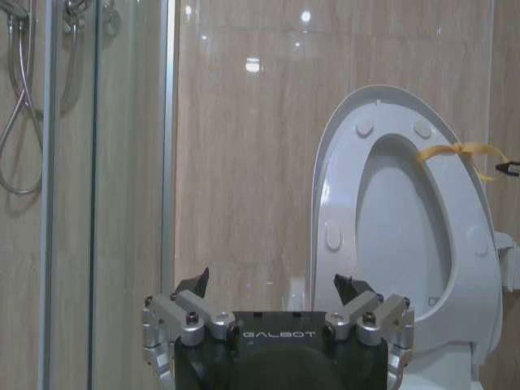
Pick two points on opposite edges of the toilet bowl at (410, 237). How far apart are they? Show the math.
Actual size ≈ 36.0 cm
Opposite edges: (311, 234), (493, 240)
Size in pixels = √((493 − 311)² + (240 − 234)²) = 182 px
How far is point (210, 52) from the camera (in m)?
0.87
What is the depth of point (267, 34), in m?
0.87
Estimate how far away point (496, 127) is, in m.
0.86
